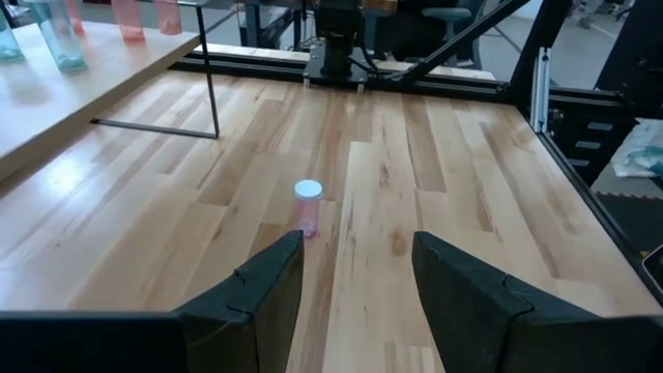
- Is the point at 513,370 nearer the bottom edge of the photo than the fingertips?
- Yes.
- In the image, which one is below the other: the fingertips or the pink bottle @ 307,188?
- The fingertips appear below the pink bottle @ 307,188 in the image.
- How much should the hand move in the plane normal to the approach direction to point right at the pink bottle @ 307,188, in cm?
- The gripper should go 3.7cm left and 5.5cm down.
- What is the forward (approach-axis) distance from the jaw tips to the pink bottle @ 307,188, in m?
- Still 0.211m.
